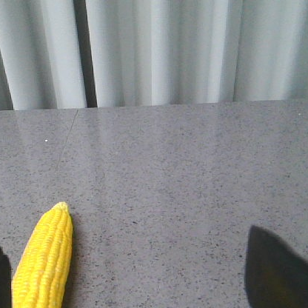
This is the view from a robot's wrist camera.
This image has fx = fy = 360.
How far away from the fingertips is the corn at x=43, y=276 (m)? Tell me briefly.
The fingertips are 0.224 meters from the corn at x=43, y=276.
